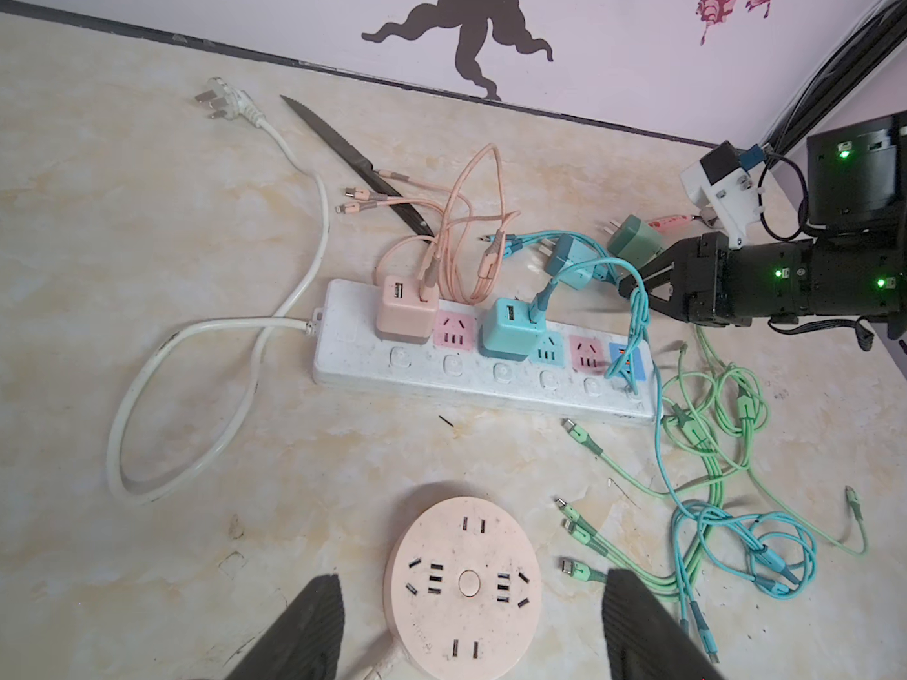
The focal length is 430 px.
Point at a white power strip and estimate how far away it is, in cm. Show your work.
Position in the image: (560, 382)
Edge pixels: (318, 329), (649, 384)
Size in the image = √((649 - 318)² + (384 - 329)²) = 336 px
Real size ≈ 29.1 cm
Depth = focal length × real size / size in the image = 430 × 29.1 / 336 = 37.2 cm
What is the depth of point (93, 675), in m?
0.23
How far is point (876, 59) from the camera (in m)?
0.67
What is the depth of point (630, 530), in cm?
36.0
